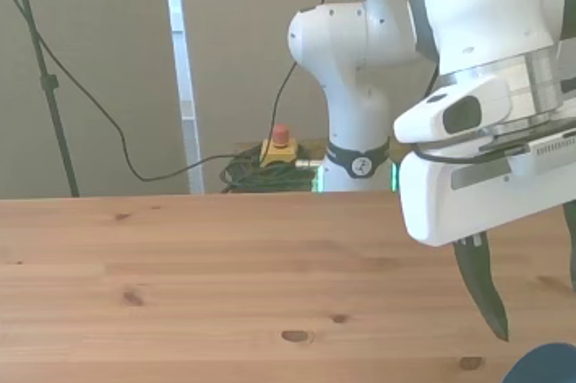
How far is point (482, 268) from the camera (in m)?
0.518
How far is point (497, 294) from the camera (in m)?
0.524
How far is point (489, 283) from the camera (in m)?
0.521
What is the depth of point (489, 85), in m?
0.471
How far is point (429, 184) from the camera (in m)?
0.483
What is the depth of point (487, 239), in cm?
51.5
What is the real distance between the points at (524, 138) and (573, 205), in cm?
8.5
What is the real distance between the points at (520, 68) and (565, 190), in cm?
11.5
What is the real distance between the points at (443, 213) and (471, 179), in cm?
3.5
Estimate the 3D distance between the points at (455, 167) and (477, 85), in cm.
6.4
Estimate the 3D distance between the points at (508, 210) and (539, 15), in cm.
14.8
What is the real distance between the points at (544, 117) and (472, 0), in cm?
10.9
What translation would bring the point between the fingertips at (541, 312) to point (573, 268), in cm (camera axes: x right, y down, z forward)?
3.0, -3.7, 0.5
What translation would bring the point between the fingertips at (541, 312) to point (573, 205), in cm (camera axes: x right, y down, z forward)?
1.9, -9.1, -1.8
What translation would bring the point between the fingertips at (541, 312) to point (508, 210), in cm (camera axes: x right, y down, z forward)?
-4.4, -8.6, -4.1
